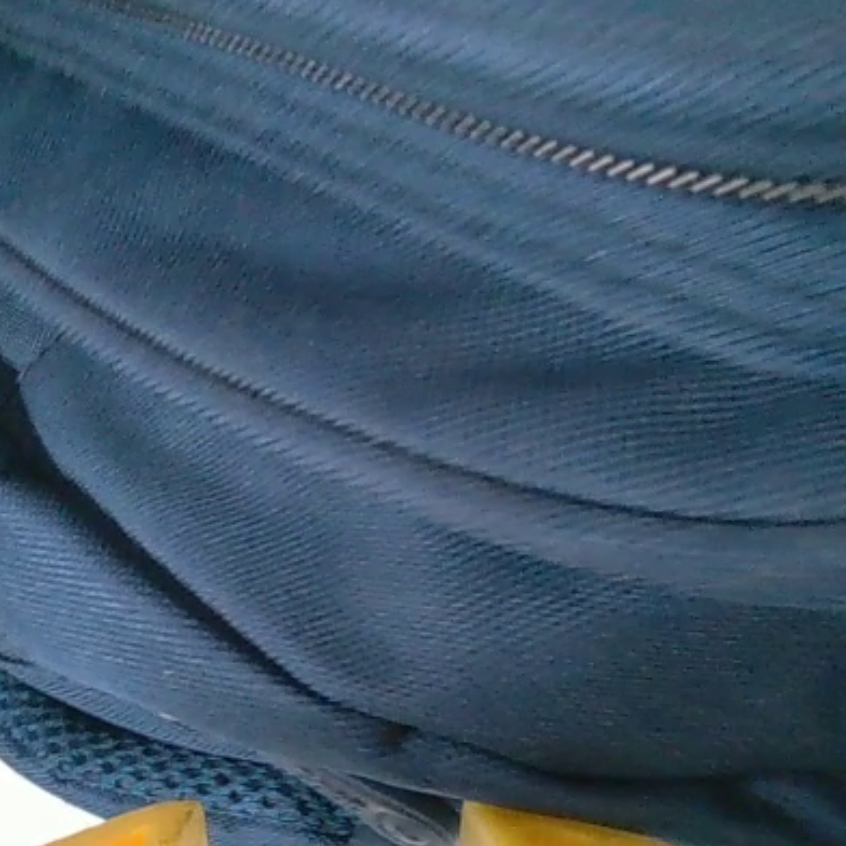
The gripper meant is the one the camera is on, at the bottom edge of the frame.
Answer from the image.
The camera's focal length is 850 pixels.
Please report the left/right offset of the zipper track at pixel (449, 119) from the gripper. I need it in centimetres.
-> Right 1.0 centimeters.
How far is the zipper track at pixel (449, 119) in front of your fingers, counting only the direction they point in centimetres?
-> 1.0 centimeters.
In this wrist-cam shot, should you move up or down to point straight at the zipper track at pixel (449, 119)?
[a] up
[b] down
-> a
